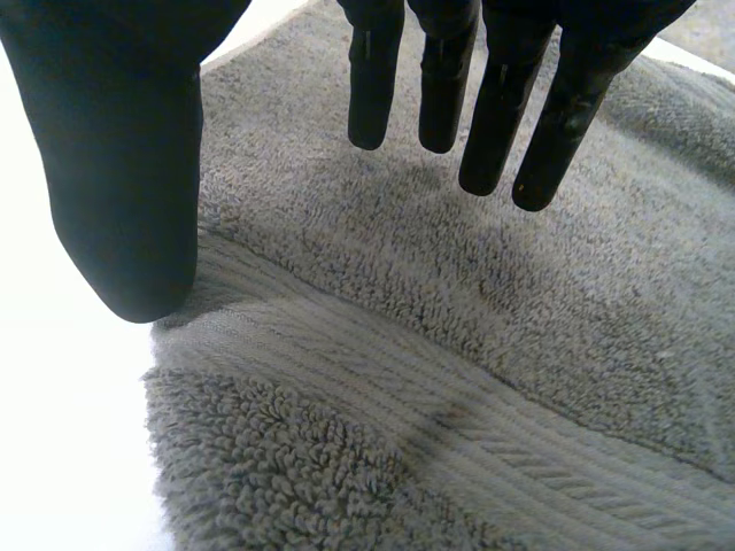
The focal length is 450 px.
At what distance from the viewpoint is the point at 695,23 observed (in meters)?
0.637

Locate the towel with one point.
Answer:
[459,380]
